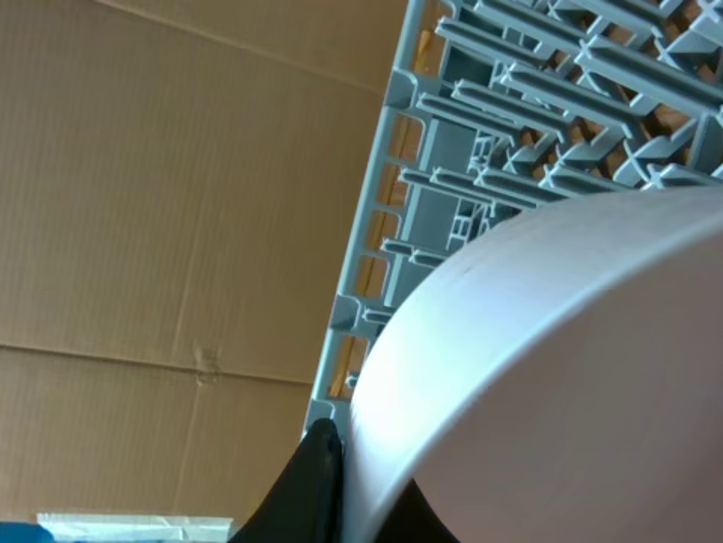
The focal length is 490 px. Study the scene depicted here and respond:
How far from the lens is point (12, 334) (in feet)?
1.722

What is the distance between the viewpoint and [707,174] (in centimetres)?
21.8

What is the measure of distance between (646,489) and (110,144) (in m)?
0.556

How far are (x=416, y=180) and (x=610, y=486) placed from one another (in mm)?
261

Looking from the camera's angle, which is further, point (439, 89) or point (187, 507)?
point (187, 507)

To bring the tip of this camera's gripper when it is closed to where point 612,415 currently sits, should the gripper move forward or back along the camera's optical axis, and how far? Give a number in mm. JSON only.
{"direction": "forward", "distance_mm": 28}

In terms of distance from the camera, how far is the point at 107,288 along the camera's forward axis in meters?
0.545

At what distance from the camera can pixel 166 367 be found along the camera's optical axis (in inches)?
22.95

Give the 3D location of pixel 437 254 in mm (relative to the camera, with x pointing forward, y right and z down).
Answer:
(412, 63, -15)

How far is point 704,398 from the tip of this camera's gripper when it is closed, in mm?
90

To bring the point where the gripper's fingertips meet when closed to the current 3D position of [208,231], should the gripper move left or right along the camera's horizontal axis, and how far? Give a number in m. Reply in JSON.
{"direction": "left", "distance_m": 0.175}

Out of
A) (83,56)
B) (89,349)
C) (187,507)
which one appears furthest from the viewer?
(187,507)

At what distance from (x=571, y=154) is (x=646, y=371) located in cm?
21.3

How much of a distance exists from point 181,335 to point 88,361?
0.352ft

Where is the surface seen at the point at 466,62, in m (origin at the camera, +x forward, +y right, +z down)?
(0.403, 0.085, -0.171)

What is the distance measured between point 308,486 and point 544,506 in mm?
84

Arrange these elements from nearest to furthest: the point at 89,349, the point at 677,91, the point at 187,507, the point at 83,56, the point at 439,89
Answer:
the point at 677,91 → the point at 439,89 → the point at 83,56 → the point at 89,349 → the point at 187,507

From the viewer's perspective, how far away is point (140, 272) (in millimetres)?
552

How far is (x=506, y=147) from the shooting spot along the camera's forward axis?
385 mm

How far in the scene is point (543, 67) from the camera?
0.362m

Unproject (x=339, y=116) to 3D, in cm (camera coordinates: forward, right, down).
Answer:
(58.6, -2.7, -18.5)

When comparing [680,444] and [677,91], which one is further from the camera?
[677,91]

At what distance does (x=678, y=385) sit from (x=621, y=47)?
0.146m

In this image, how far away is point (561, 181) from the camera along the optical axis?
26.8 centimetres

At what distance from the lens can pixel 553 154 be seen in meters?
0.341

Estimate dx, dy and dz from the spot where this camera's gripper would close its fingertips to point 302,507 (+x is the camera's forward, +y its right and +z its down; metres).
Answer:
(-0.033, -0.004, -0.004)

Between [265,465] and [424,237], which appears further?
[265,465]
